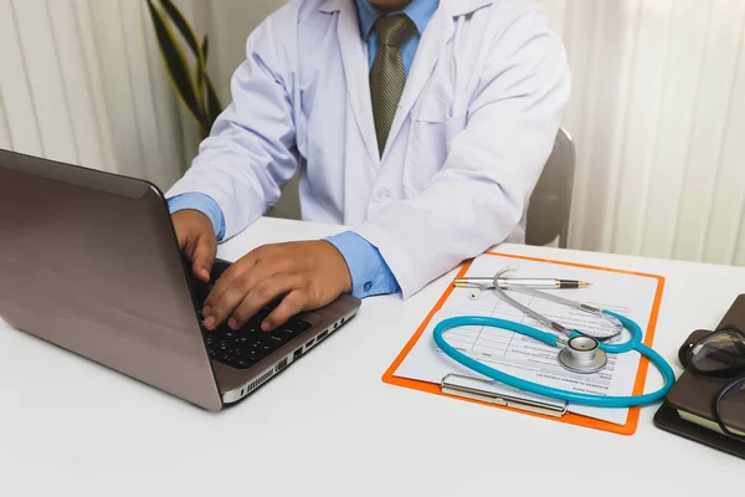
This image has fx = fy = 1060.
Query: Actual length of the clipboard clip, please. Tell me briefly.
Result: Estimated 11 cm.
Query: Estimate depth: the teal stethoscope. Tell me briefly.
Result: Close to 97 cm.
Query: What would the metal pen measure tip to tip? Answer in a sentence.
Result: It's about 14 cm long.
